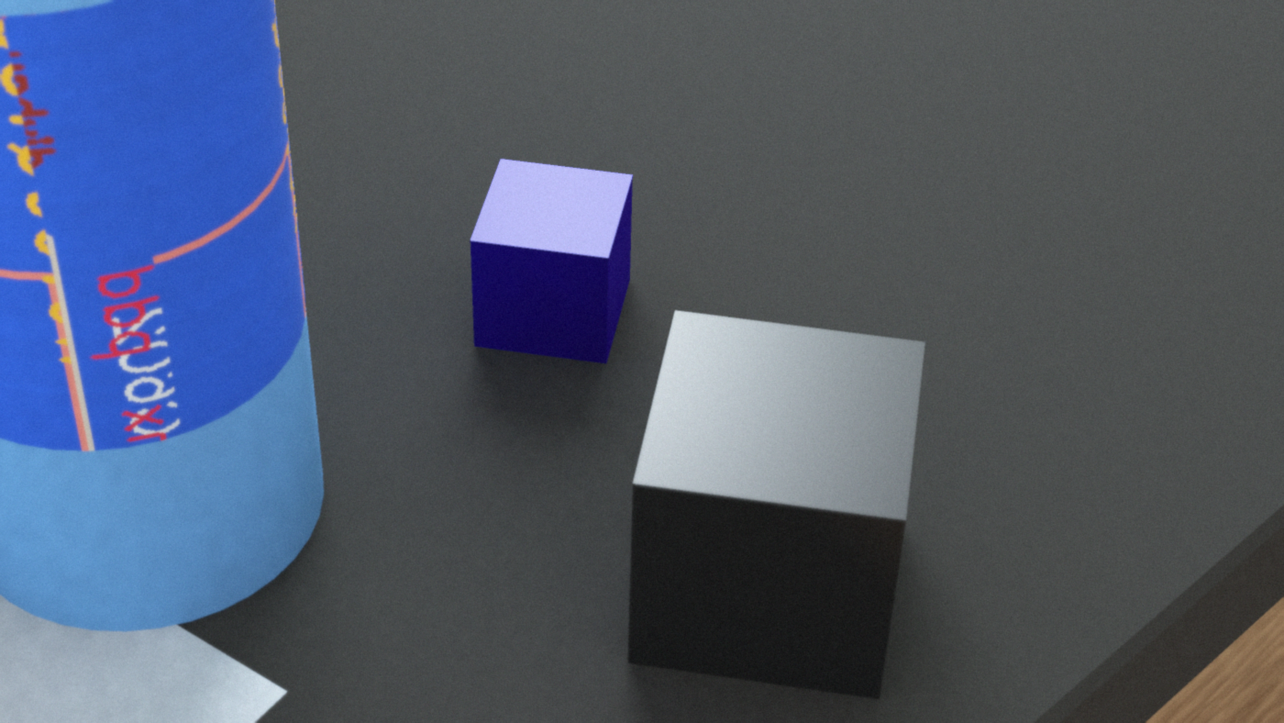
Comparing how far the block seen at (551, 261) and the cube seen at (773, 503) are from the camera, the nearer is the cube.
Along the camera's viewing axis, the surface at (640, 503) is 321 millimeters out.
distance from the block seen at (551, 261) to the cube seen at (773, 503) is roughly 86 millimeters
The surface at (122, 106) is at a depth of 284 millimeters.
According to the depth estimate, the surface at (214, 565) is 344 millimeters from the camera.
